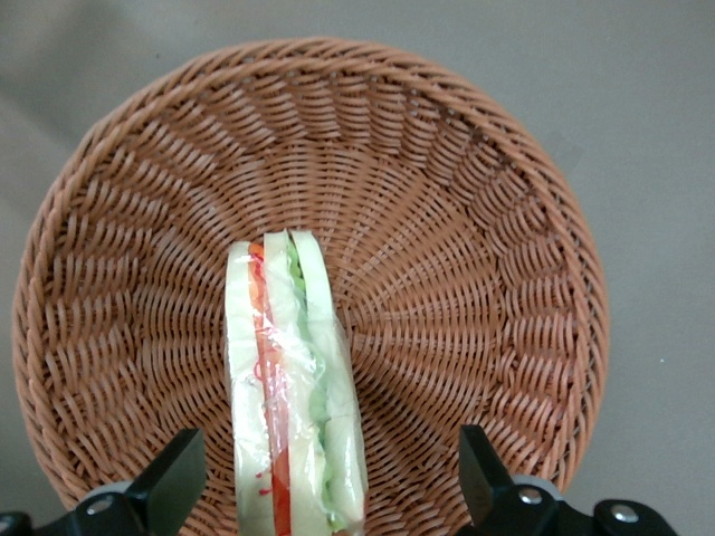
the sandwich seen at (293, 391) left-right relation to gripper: left
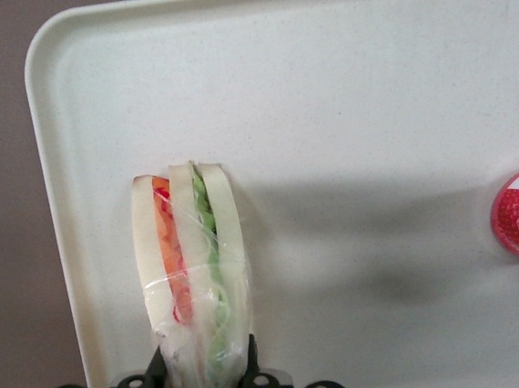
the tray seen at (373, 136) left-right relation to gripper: right
